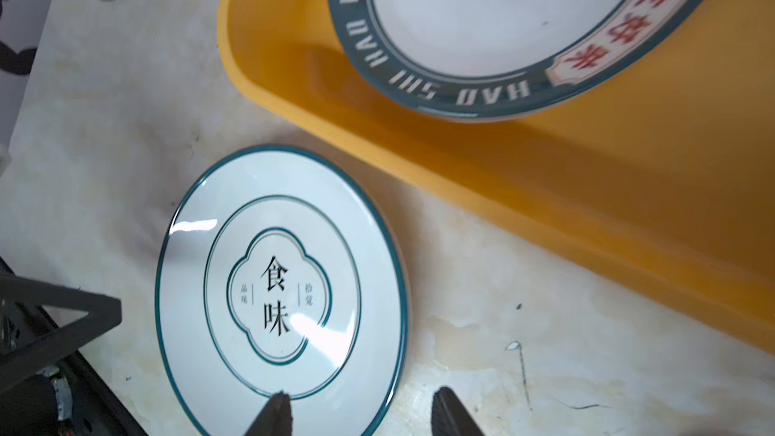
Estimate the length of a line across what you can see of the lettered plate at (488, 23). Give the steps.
Real size ~ 16.1 cm
Edge pixels: (335, 26), (677, 26)
Size in pixels = 677 - 335 = 342 px
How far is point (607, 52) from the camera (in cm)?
14.7
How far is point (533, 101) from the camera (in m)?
0.154
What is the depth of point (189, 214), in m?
0.261
